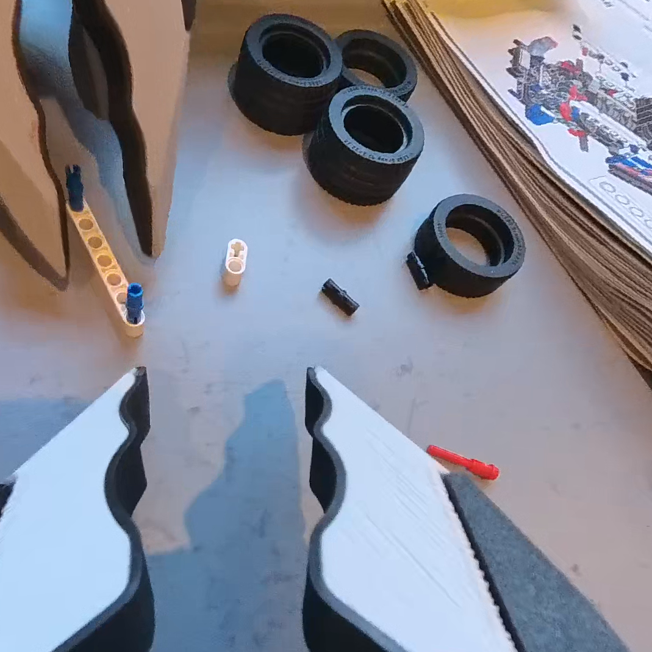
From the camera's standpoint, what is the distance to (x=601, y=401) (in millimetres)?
226

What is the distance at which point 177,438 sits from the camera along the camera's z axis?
0.497 feet

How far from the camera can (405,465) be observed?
0.323 ft

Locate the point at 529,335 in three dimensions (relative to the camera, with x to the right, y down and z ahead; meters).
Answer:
(0.082, 0.010, 0.230)

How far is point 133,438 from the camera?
9.6 centimetres

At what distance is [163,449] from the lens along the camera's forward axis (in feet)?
0.484

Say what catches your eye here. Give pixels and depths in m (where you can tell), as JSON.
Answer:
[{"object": "black pin", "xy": [340, 296], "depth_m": 0.199}, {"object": "manual", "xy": [596, 143], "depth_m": 0.279}, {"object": "red axle", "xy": [463, 460]}]

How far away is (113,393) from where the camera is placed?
111 millimetres

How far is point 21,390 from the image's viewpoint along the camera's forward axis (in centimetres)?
14.0

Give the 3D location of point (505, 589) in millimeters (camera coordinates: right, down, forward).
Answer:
(26, 40, 72)

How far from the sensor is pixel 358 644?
62mm
